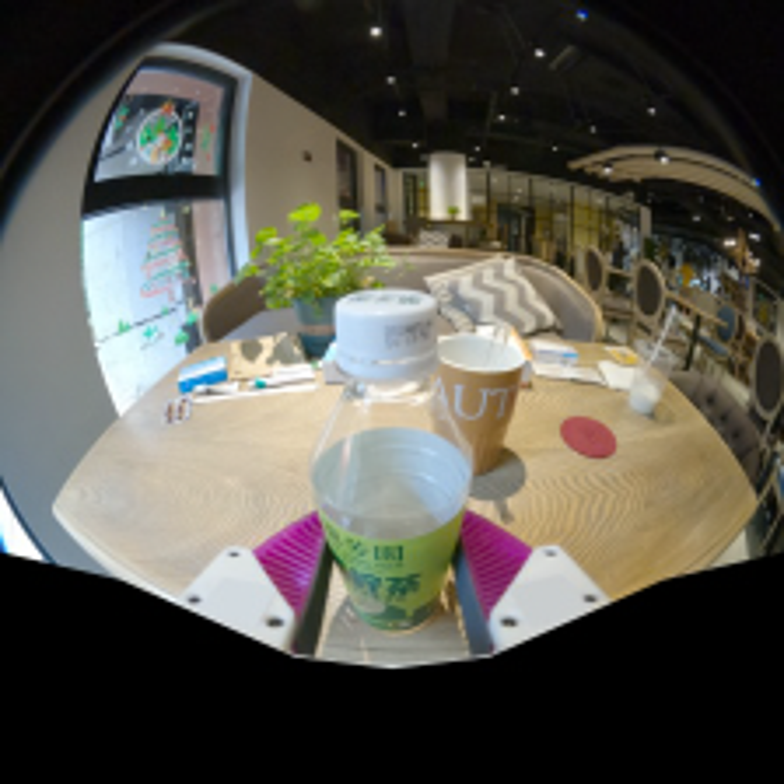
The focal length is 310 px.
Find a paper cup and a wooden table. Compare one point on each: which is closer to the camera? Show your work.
Paper cup: at (481, 390), depth ≈ 24.9 cm
Wooden table: at (176, 474), depth ≈ 29.8 cm
Depths: 24.9 < 29.8
Closer to the camera: paper cup
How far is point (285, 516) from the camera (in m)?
0.264
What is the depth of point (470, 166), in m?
4.500
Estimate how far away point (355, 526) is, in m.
0.087
